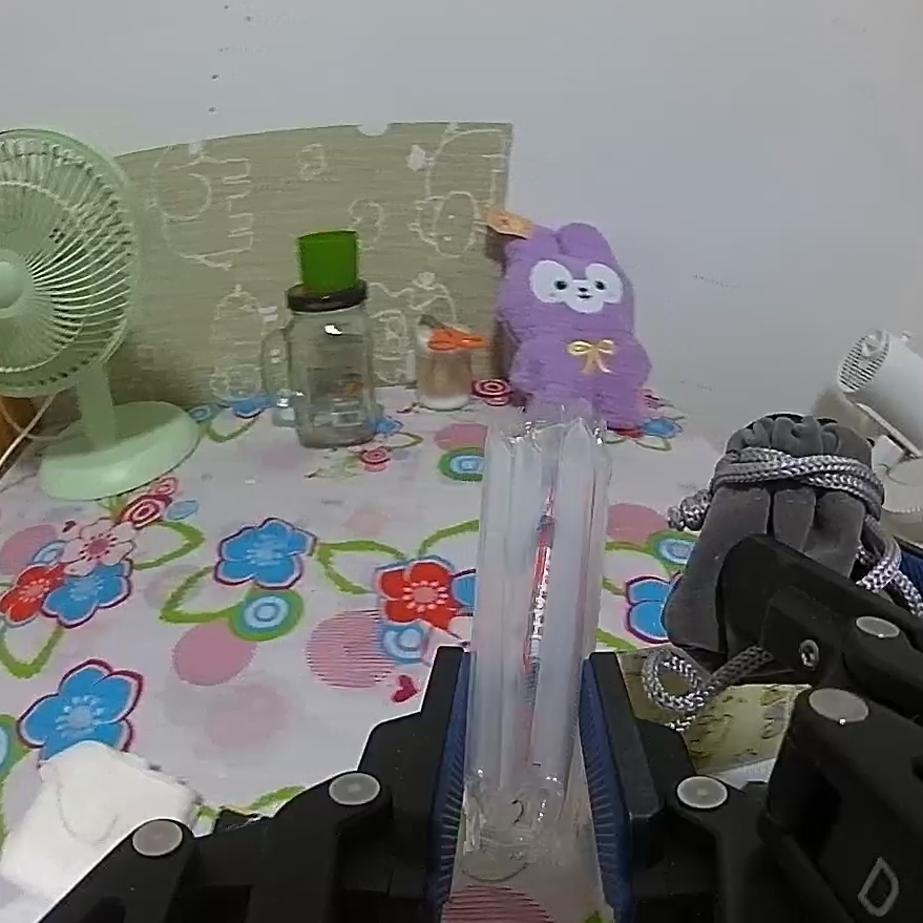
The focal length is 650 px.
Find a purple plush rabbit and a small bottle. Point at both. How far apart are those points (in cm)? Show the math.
Purple plush rabbit: at (567, 298), depth ≈ 59.2 cm
Small bottle: at (316, 365), depth ≈ 52.9 cm
Difference in the image plane ≈ 23.3 cm
Depth difference = 59.2 - 52.9 = 6.3 cm
Total distance = √(difference in the image plane² + depth difference²) = √(23.3² + 6.3²) = 24.1 cm
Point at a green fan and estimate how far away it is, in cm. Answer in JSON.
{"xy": [25, 242], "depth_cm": 33.1}
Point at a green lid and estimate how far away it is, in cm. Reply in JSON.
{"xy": [329, 256], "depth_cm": 49.7}
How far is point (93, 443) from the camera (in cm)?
52.1
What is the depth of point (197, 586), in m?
0.402
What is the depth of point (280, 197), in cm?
57.2
